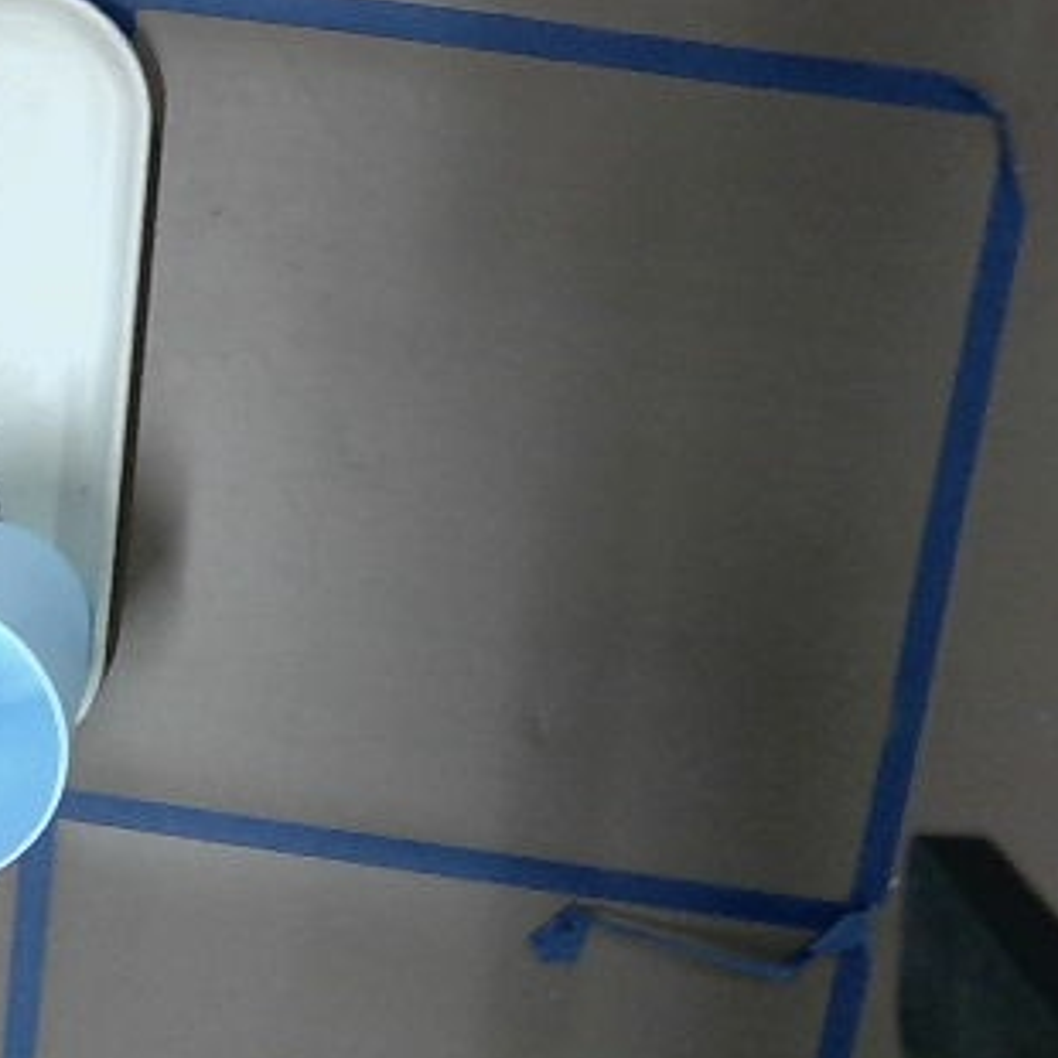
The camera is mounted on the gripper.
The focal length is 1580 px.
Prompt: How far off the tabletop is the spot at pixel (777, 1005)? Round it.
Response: roughly 0 inches

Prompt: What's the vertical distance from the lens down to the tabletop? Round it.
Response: roughly 17 inches

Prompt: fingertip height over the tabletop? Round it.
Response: roughly 11 inches

